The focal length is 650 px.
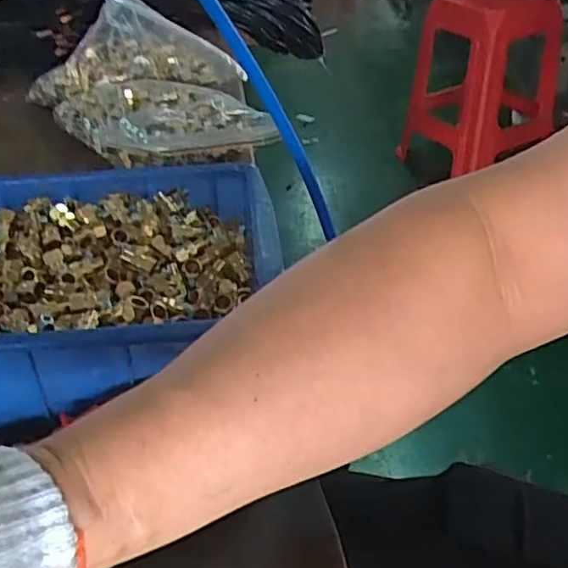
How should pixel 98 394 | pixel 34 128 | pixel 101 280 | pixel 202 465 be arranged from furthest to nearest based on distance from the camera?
pixel 34 128 > pixel 101 280 > pixel 98 394 > pixel 202 465

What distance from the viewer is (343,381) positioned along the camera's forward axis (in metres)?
0.259

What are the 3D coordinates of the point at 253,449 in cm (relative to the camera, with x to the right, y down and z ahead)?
(-1.1, 6.2, 24.1)

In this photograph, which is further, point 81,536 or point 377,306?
point 377,306

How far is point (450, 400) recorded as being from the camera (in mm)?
303

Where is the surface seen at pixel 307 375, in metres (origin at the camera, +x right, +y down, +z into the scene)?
(0.009, 0.036, 0.253)

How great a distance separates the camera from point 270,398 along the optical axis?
9.68 inches

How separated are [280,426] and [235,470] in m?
0.024

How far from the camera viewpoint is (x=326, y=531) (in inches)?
12.79

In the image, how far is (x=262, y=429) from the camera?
24.3 cm

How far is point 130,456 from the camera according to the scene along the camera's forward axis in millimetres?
216

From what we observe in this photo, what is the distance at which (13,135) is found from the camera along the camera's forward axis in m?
0.763

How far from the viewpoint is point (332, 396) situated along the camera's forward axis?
25.8 cm

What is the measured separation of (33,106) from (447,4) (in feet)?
3.730

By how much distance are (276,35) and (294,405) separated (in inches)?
37.86

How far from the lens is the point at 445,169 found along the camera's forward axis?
2.302 meters

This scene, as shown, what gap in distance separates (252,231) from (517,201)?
0.207 metres

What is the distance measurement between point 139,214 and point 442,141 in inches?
75.19

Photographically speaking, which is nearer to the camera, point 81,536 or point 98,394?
point 81,536

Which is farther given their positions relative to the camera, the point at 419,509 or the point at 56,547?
the point at 419,509

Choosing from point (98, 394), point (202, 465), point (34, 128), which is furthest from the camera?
point (34, 128)

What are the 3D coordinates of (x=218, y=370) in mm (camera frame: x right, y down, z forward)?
(-25, 33, 247)

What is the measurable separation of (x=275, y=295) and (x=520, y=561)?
0.283m
